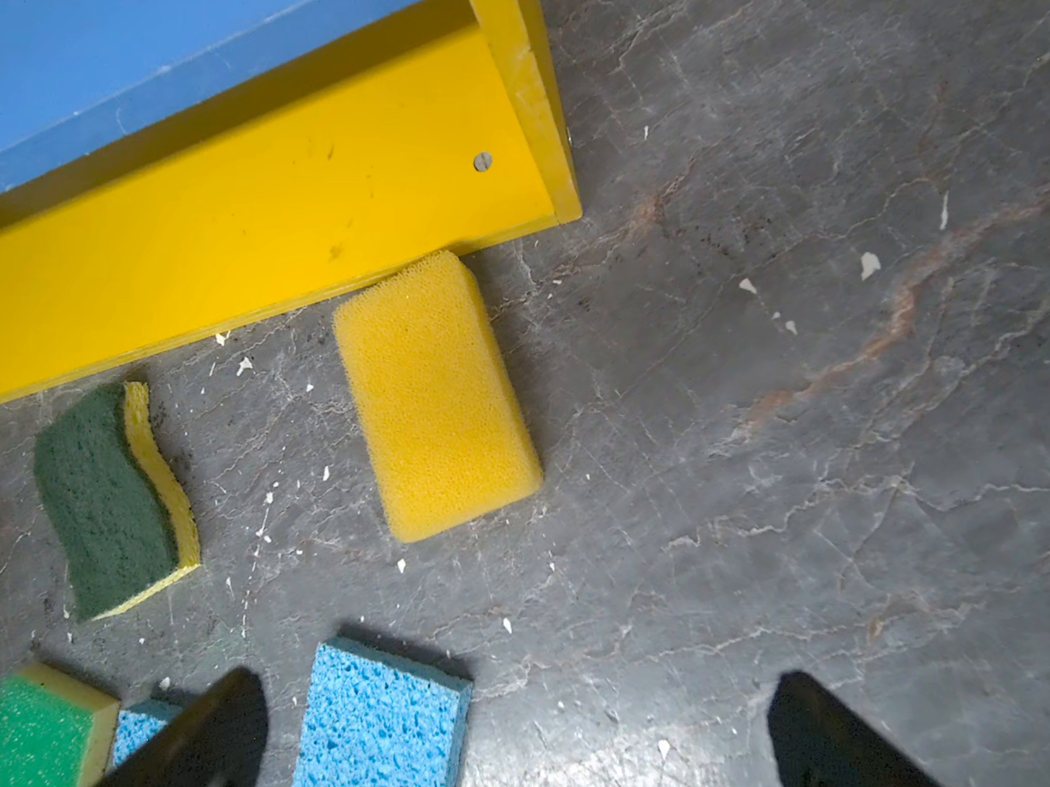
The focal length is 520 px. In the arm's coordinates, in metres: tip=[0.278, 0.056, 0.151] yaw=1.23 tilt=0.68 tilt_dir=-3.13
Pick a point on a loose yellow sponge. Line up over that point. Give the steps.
Loose yellow sponge: at (438, 397)
Where the gripper would land: (614, 574)
Gap right in the picture ≈ -0.074 m
Gap up in the picture ≈ 0.072 m
Picture right, in the arm's axes = (cos(yaw), sin(yaw)) = (cos(1.23), sin(1.23)) = (0.334, 0.942)
Picture up, in the arm's axes = (-sin(yaw), cos(yaw)) = (-0.942, 0.334)
Move = gap right × picture right + gap up × picture up = -0.074 × (0.334, 0.942) + 0.072 × (-0.942, 0.334) = (-0.093, -0.046) m
New position = tip + move = (0.278, 0.056) + (-0.093, -0.046) = (0.185, 0.010) m
Distance to move = √((-0.093)² + (-0.046)²) = 0.104 m
Lined up to begin with (within 0.02 m)? 0.104 ≥ 0.02, so no
